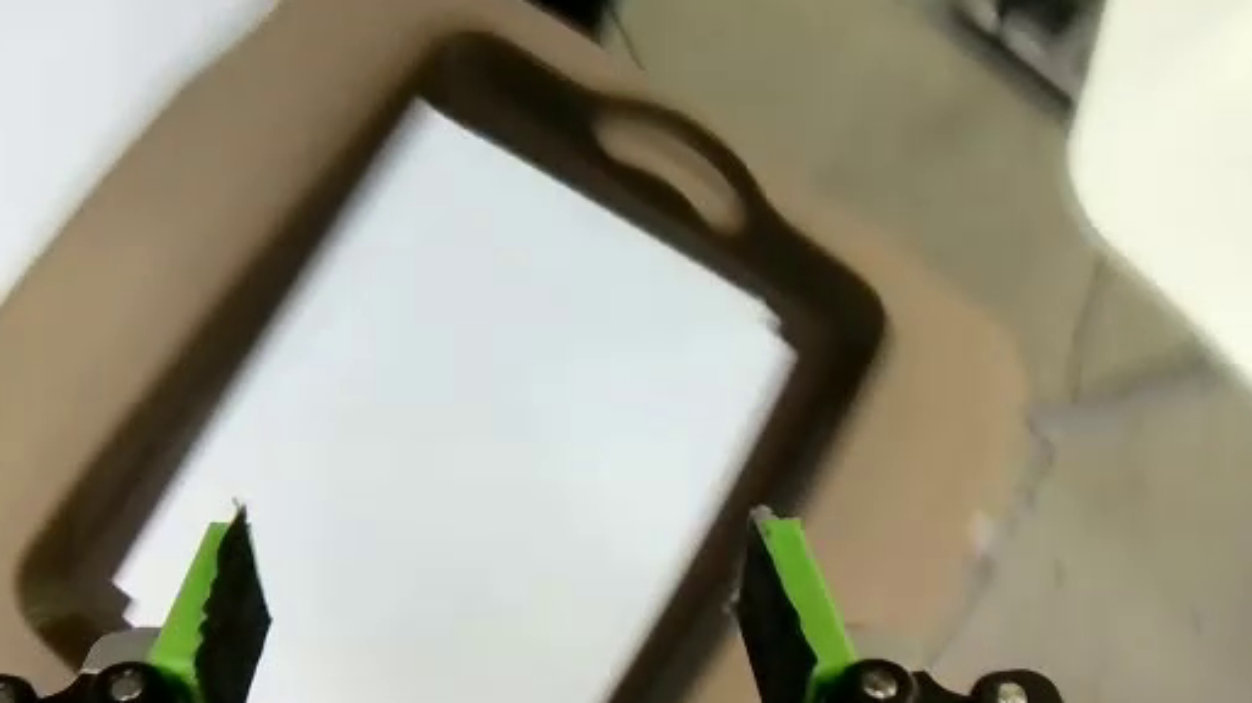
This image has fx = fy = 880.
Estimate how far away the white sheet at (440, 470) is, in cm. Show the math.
Physical size ≈ 23.4 cm
Endpoints: (255, 356), (662, 607)
Size in pixels = √((662 - 255)² + (607 - 356)²) = 478 px
Distance from the camera = focal length × physical size / size in pixels = 880 × 23.4 / 478 = 43.1 cm
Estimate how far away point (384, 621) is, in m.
0.392
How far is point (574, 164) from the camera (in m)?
0.468
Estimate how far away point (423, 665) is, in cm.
38.6
